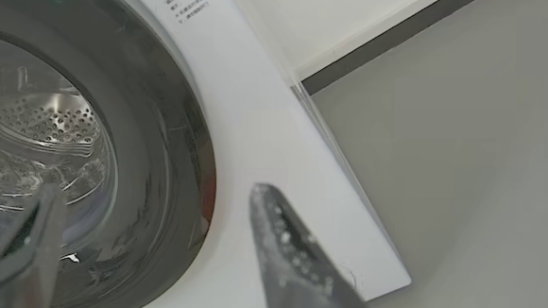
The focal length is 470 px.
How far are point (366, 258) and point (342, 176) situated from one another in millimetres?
138

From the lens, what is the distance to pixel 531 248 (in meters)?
0.67

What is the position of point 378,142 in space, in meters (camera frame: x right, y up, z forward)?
(0.188, 0.022, 0.963)

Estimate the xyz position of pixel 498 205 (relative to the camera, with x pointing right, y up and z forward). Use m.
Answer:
(0.302, -0.073, 0.739)

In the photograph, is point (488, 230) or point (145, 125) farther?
point (488, 230)

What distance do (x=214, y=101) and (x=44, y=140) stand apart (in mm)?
218

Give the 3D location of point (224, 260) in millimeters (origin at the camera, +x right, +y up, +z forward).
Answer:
(-62, -134, 588)

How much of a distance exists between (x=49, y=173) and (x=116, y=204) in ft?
0.37

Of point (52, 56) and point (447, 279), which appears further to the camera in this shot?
point (447, 279)

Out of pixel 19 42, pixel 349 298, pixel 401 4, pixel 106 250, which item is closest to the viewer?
pixel 349 298

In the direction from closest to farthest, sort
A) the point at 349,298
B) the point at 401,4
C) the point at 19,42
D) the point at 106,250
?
the point at 349,298 → the point at 19,42 → the point at 106,250 → the point at 401,4

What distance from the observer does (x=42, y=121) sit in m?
0.49

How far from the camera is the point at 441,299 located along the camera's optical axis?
66.9 cm

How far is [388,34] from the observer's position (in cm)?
114.9

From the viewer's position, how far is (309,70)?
116.5cm

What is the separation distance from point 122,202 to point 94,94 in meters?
0.13

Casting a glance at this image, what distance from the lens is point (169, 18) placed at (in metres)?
0.41

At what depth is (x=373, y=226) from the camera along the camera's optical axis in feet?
1.95

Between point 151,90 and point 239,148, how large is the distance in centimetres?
13.4

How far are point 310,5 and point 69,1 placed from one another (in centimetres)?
80.4

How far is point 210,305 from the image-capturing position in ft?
2.08

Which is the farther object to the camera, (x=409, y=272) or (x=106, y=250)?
(x=409, y=272)

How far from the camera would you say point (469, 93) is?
0.94 m
